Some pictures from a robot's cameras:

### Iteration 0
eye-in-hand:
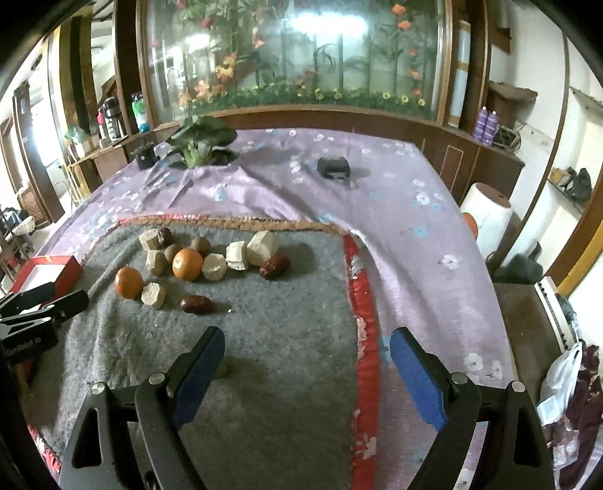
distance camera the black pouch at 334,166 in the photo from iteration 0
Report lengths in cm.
36.1 centimeters
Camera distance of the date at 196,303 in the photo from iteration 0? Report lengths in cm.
19.1 centimeters

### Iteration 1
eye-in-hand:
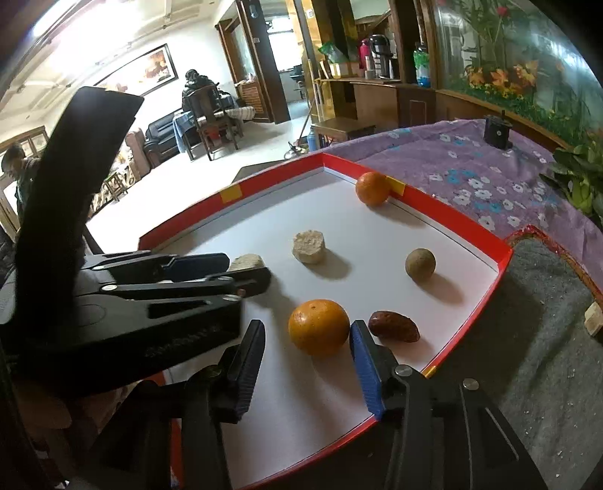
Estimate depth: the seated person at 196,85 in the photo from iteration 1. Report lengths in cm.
193.4 centimeters
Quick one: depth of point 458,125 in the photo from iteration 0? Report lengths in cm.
106.7 centimeters

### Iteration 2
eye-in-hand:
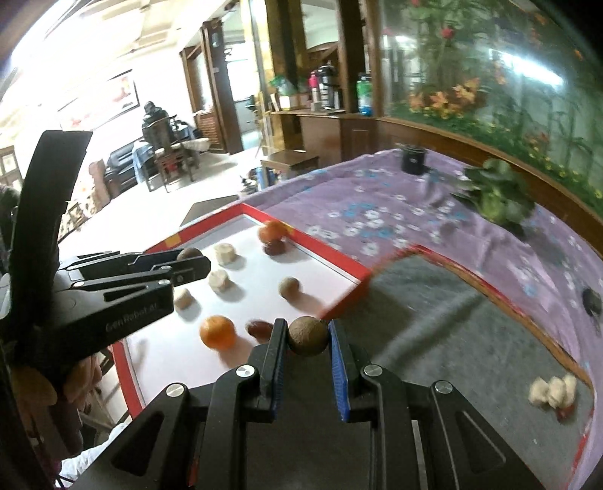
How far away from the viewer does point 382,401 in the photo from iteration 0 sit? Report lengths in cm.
14.3 centimeters

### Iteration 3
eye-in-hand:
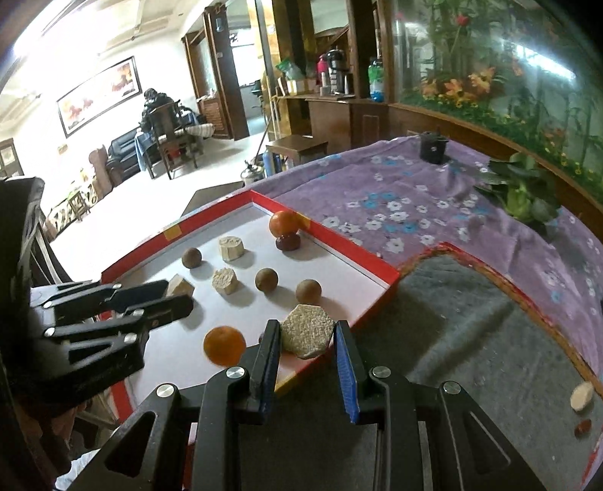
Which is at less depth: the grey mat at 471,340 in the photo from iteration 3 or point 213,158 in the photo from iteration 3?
the grey mat at 471,340 in the photo from iteration 3

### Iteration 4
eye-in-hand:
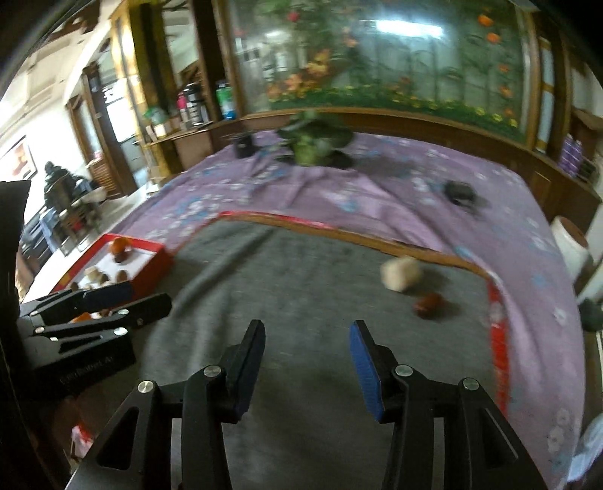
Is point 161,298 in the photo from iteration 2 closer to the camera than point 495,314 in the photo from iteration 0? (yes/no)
yes
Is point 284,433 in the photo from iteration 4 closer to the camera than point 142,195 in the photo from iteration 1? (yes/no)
yes
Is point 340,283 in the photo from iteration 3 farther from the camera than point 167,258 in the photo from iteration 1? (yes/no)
yes
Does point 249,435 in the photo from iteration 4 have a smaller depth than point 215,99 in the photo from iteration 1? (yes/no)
yes
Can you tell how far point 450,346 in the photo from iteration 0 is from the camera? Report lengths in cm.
16.9 centimeters
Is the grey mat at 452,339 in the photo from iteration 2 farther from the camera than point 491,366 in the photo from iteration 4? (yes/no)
yes
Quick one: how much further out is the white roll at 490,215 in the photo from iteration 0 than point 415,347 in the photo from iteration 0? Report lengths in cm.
73.8 centimeters
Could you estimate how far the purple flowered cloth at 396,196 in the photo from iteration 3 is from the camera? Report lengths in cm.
35.2 centimeters
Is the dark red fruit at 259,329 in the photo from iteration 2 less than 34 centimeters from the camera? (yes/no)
yes
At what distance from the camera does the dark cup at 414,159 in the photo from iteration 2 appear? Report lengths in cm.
45.7 centimeters
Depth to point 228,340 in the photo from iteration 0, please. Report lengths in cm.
18.0 centimeters
